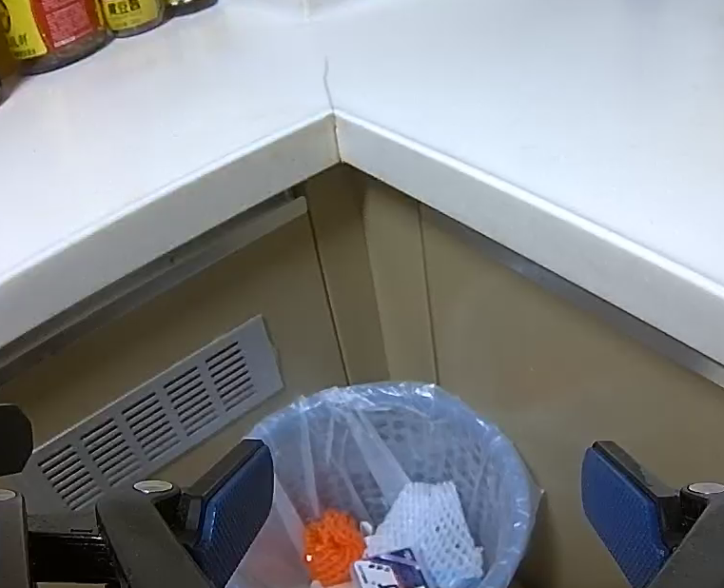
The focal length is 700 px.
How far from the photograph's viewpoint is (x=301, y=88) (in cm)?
51.5

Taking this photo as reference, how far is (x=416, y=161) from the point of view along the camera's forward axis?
41.8cm

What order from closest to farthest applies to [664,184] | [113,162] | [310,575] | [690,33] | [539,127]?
[664,184]
[539,127]
[113,162]
[690,33]
[310,575]

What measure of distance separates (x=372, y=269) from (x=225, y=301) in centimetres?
13.6

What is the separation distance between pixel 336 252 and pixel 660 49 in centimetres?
30.3

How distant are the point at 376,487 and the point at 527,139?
1.158ft

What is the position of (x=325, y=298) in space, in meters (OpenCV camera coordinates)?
(-0.029, 0.003, 0.571)

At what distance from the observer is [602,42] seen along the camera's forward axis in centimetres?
51.9

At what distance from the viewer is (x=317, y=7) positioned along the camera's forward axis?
0.651 metres

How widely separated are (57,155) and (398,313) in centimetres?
30.1

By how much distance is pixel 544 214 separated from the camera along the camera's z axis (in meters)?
0.349

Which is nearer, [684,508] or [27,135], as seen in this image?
[684,508]

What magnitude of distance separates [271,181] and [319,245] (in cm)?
9.4

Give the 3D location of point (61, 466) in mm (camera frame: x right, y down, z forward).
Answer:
(-220, 125, 475)

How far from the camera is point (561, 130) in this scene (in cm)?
40.8

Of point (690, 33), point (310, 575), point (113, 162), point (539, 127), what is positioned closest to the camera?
point (539, 127)

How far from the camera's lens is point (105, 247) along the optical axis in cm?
40.4

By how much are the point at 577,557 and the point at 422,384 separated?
0.191m

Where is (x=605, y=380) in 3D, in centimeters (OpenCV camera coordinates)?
(14.3, 5.2, 40.2)

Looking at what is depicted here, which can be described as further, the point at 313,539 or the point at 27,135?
the point at 313,539

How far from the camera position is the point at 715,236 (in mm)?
310

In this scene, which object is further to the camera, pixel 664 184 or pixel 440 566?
pixel 440 566

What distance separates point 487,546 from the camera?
21.75 inches
